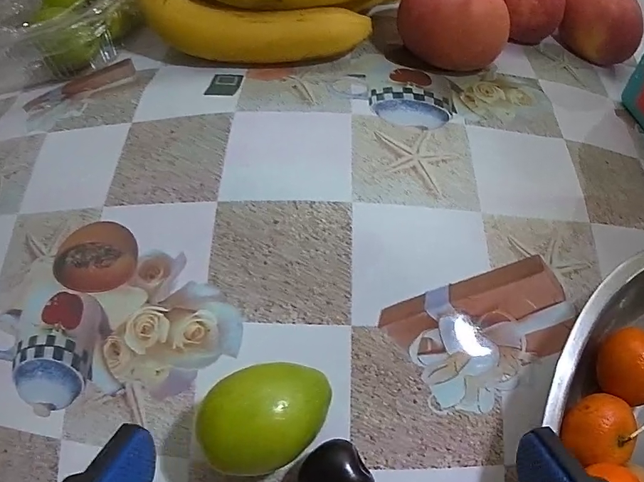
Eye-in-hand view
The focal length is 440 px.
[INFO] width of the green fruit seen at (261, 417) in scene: 1.5 inches
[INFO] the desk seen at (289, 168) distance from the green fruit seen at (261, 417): 5.1 inches
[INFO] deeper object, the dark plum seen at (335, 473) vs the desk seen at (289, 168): the desk
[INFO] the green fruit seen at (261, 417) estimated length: 2.1 inches
